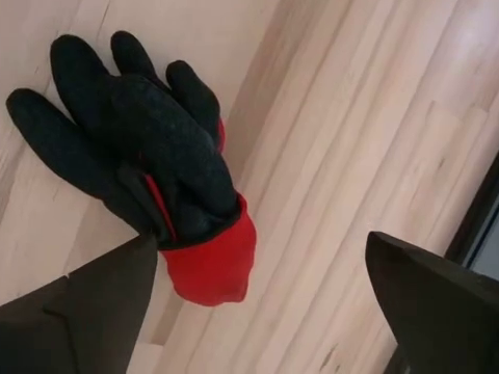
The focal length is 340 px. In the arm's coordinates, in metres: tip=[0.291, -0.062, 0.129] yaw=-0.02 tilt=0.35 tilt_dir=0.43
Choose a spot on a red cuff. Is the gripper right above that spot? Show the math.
Red cuff: at (210, 268)
Spot straight below the gripper: (204, 194)
Error right in the picture ≈ 0.004 m
Error up in the picture ≈ -0.047 m
Picture right, in the arm's axes = (cos(yaw), sin(yaw)) = (cos(-0.02), sin(-0.02)) = (1.000, -0.020)
Picture up, in the arm's axes = (-sin(yaw), cos(yaw)) = (0.020, 1.000)
Move = error right × picture right + error up × picture up = 0.004 × (1.000, -0.020) + (-0.047) × (0.020, 1.000) = (0.003, -0.047) m
Goal = tip + move = (0.291, -0.062) + (0.003, -0.047) = (0.294, -0.109) m
Length of the move = √(0.003² + (-0.047)²) = 0.047 m
Lined up (within 0.02 m)? 0.047 ≥ 0.02, so no
